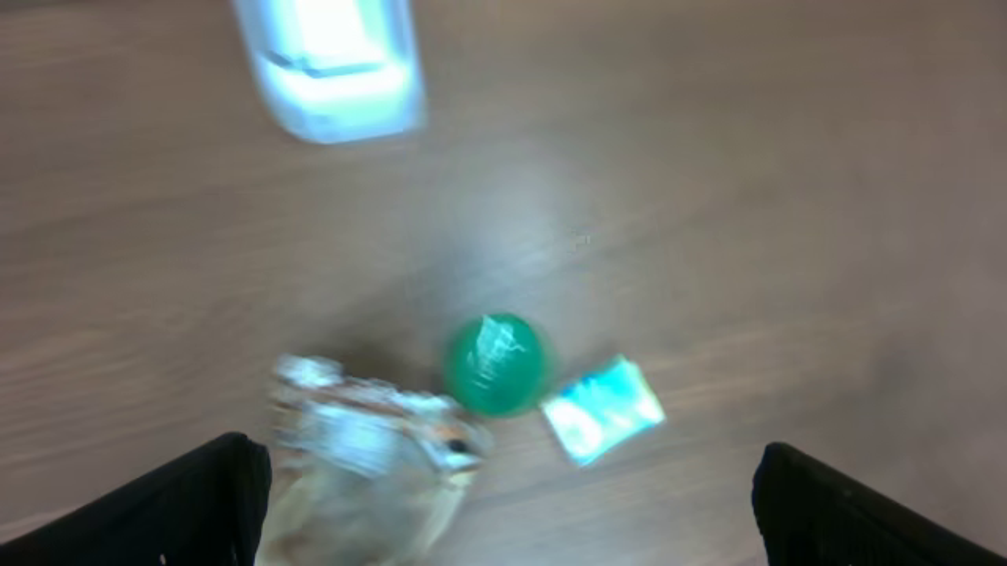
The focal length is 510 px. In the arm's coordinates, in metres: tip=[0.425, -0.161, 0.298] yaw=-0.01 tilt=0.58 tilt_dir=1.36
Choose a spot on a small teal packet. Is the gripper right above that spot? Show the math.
Small teal packet: pixel (606, 407)
Going straight down, the gripper lands at: (455, 377)
Offset right in the image ≈ 0.114 m
Offset up in the image ≈ -0.027 m
Image right, in the arm's axes = (cos(yaw), sin(yaw)) = (cos(-0.01), sin(-0.01)) = (1.000, -0.010)
Image up, in the arm's axes = (-sin(yaw), cos(yaw)) = (0.010, 1.000)
Move = offset right · image right + offset up · image up = 0.114 · (1.000, -0.010) + (-0.027) · (0.010, 1.000) = (0.114, -0.028) m
New position = tip + move = (0.425, -0.161) + (0.114, -0.028) = (0.539, -0.189) m
Length of the move = √(0.114² + (-0.028)²) = 0.117 m
Lined up (within 0.02 m)? 0.117 ≥ 0.02, so no
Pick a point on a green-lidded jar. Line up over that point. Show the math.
Green-lidded jar: pixel (497, 363)
Going straight down, the gripper lands at: (455, 377)
Offset right in the image ≈ 0.026 m
Offset up in the image ≈ 0.008 m
Image right, in the arm's axes = (cos(yaw), sin(yaw)) = (cos(-0.01), sin(-0.01)) = (1.000, -0.010)
Image up, in the arm's axes = (-sin(yaw), cos(yaw)) = (0.010, 1.000)
Move = offset right · image right + offset up · image up = 0.026 · (1.000, -0.010) + 0.008 · (0.010, 1.000) = (0.026, 0.008) m
New position = tip + move = (0.425, -0.161) + (0.026, 0.008) = (0.451, -0.153) m
Length of the move = √(0.026² + 0.008²) = 0.027 m
Lined up before the move (within 0.02 m)? 0.027 ≥ 0.02, so no
